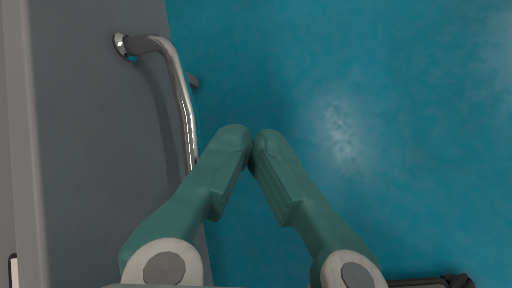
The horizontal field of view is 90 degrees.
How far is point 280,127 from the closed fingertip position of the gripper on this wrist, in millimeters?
828

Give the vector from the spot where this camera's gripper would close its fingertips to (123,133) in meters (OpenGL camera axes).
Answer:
(-0.078, 0.007, -0.035)

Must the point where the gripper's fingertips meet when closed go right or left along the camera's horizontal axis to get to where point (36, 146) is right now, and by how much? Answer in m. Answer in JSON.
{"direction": "left", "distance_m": 0.093}

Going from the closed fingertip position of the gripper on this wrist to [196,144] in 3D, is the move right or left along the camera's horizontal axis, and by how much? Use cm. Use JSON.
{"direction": "left", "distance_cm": 3.1}

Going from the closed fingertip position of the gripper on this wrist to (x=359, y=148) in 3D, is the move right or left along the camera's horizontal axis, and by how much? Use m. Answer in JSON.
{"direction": "right", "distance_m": 0.346}

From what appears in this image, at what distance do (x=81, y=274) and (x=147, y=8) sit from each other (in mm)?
200

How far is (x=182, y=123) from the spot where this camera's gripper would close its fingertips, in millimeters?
49

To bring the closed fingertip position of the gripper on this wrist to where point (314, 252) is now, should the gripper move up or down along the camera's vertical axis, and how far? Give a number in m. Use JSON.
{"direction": "down", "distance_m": 0.036}

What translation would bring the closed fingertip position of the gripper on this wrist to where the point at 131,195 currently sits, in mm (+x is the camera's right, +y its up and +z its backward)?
(-70, -30, -28)

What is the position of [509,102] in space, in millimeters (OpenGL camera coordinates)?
(711, 116, -716)

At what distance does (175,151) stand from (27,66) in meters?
0.102

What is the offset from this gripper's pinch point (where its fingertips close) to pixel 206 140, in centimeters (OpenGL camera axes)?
(-20.0, 1.5, -92.6)

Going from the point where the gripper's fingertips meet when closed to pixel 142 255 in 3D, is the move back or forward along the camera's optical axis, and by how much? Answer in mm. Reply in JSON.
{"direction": "back", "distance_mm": 62}

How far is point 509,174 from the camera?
2.309 ft

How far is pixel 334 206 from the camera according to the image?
0.856 meters

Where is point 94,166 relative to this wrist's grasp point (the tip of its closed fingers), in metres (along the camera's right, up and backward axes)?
(-0.082, -0.012, -0.011)

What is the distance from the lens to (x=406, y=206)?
2.570 ft

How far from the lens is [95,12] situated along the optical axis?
161 millimetres

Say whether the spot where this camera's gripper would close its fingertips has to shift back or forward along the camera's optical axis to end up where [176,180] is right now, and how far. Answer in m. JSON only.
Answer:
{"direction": "forward", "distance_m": 0.070}
